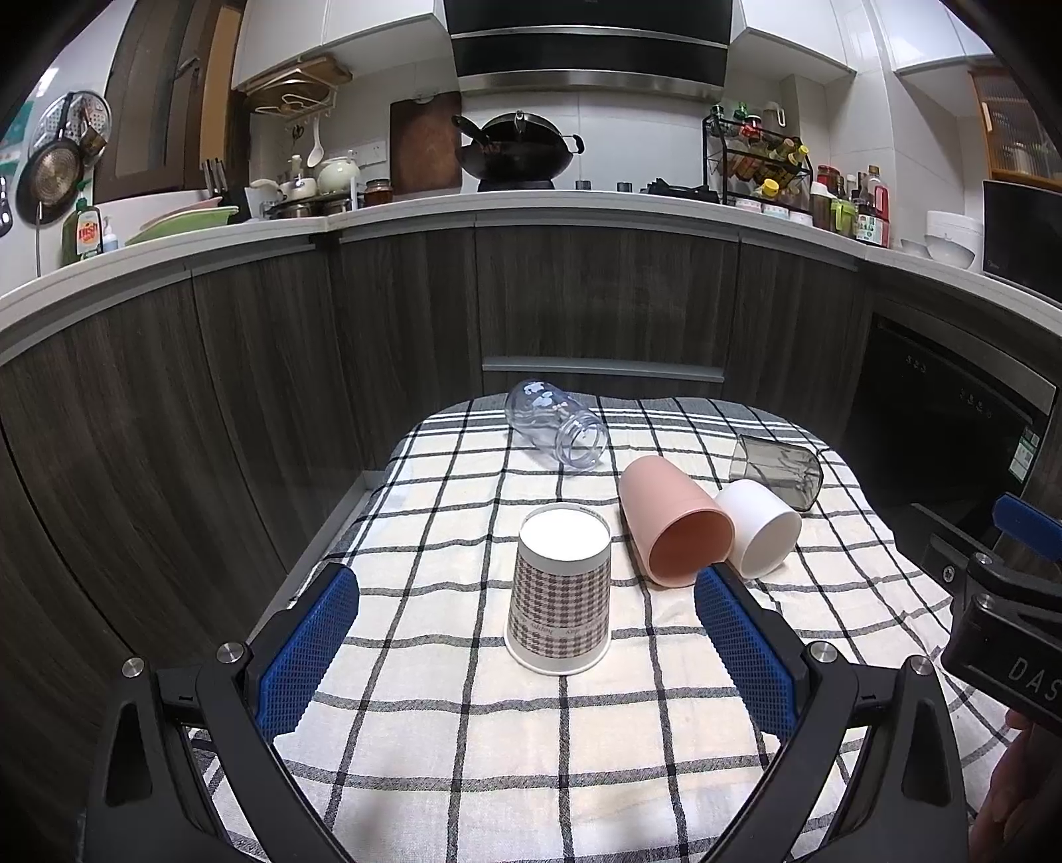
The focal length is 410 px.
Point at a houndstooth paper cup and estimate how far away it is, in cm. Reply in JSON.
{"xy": [561, 595], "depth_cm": 20.2}
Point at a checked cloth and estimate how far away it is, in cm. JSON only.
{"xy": [465, 731], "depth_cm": 19.0}
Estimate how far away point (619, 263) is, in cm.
78.7
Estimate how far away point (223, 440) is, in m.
0.570
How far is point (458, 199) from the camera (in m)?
0.724
